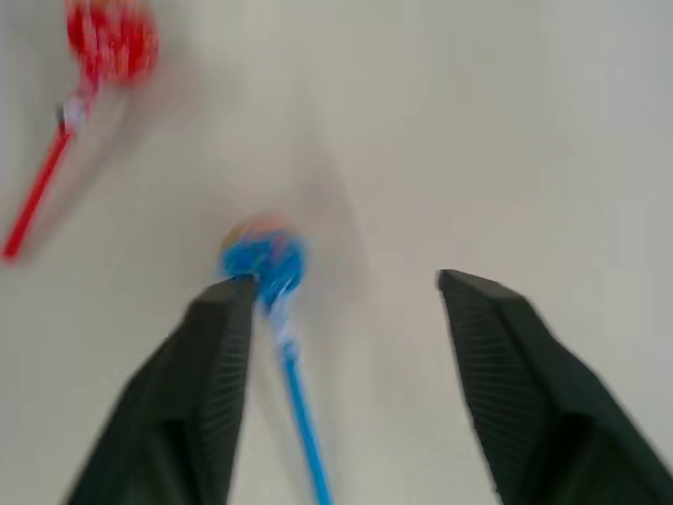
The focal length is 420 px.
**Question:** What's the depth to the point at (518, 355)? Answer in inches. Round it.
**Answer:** 3

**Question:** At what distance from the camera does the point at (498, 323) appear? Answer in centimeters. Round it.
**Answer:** 7

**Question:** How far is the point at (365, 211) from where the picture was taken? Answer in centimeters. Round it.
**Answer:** 17

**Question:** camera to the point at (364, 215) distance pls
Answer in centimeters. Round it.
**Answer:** 17

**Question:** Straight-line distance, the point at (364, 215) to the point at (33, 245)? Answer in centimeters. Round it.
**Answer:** 12

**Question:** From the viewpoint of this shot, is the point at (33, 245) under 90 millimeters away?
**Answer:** no

